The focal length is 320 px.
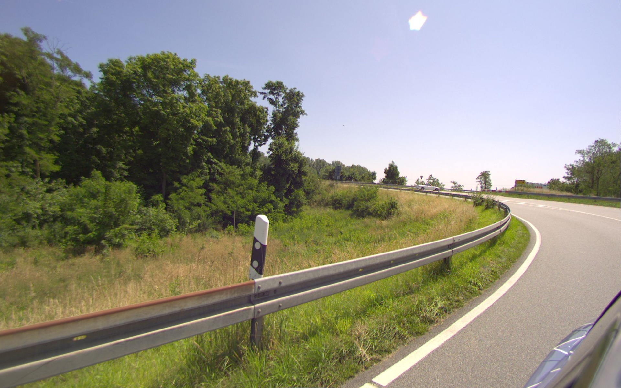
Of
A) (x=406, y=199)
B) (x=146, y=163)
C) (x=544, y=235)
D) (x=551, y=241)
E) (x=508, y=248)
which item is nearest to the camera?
(x=508, y=248)

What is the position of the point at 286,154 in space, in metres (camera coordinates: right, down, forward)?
(-2.25, -4.01, 36.89)

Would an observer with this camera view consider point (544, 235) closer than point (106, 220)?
Yes

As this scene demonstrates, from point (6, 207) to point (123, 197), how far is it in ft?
20.2

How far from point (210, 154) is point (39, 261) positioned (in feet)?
64.0

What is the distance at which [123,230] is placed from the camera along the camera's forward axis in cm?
2219

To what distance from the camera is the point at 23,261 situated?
614 inches

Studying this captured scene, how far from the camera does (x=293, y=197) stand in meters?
39.3

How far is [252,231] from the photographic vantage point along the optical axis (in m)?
29.9

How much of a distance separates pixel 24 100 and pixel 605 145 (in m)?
57.4

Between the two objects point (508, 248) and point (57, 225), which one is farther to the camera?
point (57, 225)

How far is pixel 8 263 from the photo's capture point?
15438 millimetres

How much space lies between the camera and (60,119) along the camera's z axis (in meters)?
30.1

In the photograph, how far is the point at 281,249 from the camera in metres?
22.3

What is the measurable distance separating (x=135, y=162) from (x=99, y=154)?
6.72 metres

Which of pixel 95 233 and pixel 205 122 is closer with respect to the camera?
pixel 95 233

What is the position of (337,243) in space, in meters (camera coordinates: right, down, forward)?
(2.51, 4.11, 25.59)

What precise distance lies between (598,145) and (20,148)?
6172 cm

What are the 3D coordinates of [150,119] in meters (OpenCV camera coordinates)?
(-14.06, -6.18, 28.98)

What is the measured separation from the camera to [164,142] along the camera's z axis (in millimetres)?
30960

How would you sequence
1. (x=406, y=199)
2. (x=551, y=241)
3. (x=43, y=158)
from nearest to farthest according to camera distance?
(x=551, y=241) → (x=43, y=158) → (x=406, y=199)

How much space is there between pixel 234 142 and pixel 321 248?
2156 centimetres

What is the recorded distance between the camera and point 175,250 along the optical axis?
22.1m
